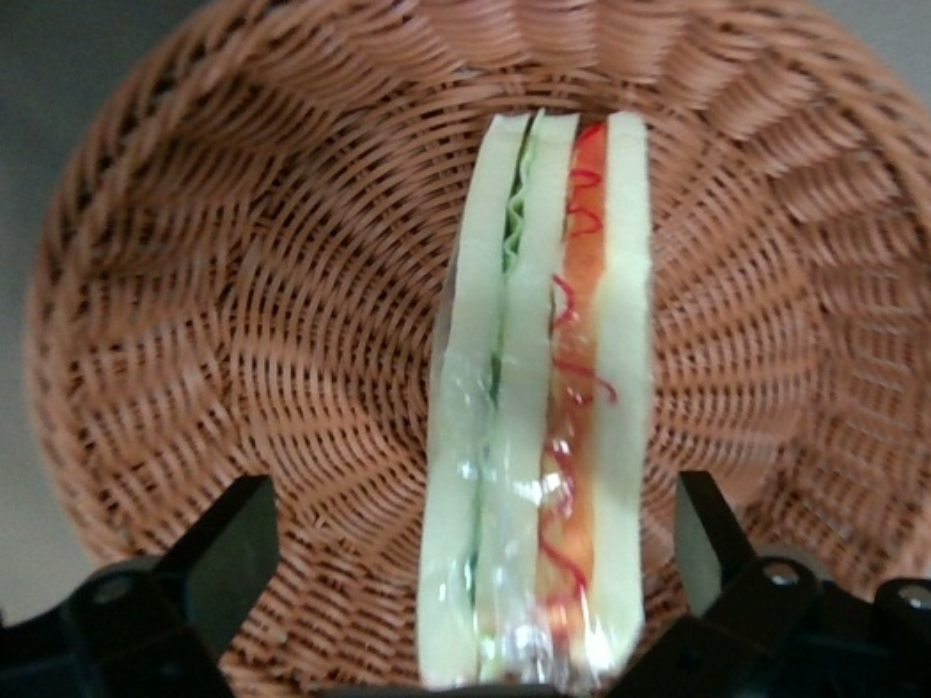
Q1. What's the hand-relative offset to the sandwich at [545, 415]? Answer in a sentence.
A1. I'd say 0.007m to the right, 0.021m up and 0.001m forward.

